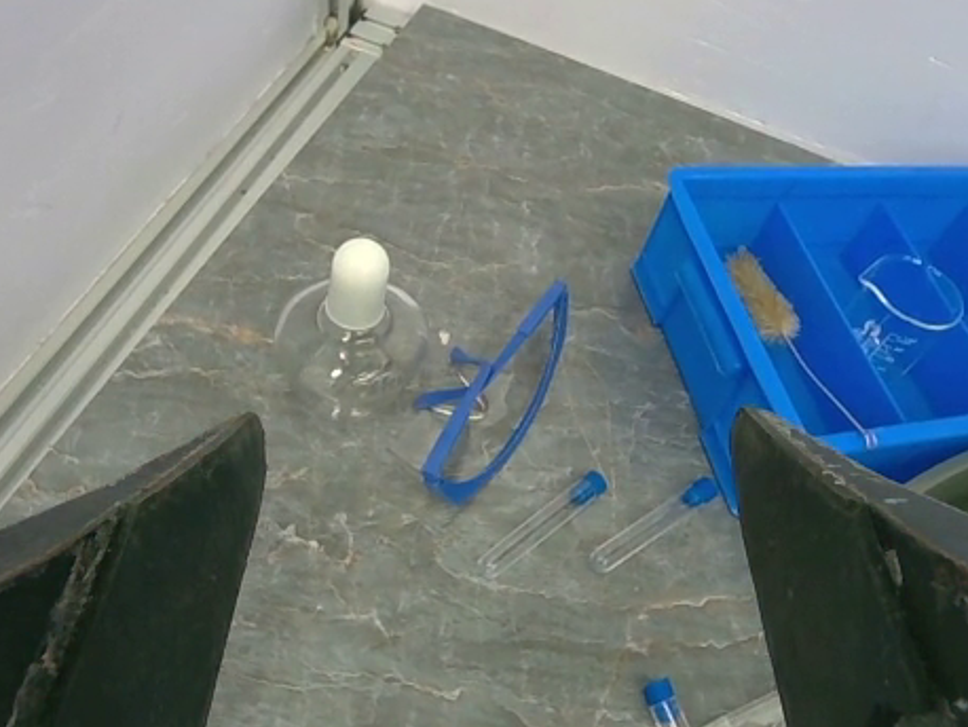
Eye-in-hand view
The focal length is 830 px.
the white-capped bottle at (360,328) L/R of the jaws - left
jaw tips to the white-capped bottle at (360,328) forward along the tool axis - 0.182 m
